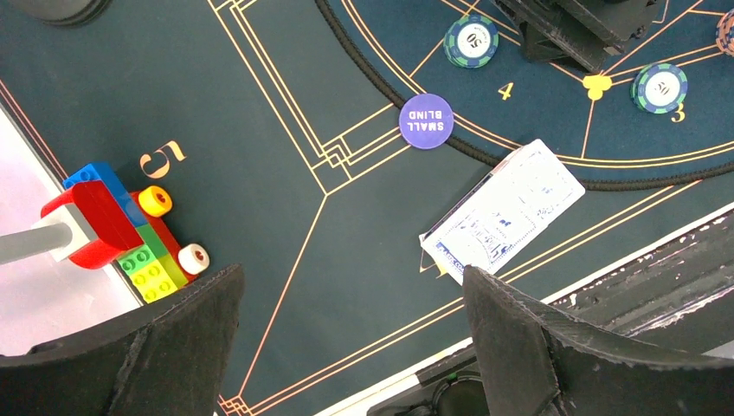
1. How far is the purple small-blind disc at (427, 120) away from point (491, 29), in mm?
I'd say 88 millimetres.
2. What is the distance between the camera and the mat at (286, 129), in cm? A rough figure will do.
It's 34 centimetres away.
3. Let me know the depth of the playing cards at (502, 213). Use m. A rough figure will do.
It's 0.32 metres away.
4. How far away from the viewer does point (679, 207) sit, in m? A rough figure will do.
0.33 metres from the camera.
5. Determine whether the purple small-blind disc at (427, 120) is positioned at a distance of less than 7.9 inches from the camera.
nope
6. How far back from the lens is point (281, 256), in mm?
361 millimetres or so.
